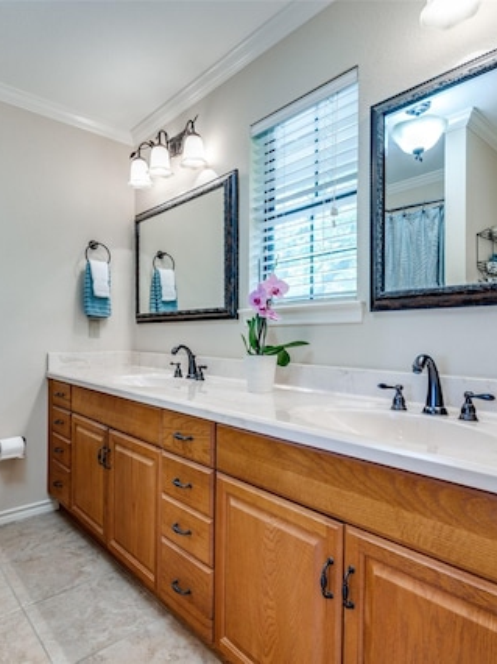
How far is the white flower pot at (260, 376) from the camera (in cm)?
161.4
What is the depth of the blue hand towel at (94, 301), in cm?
252.1
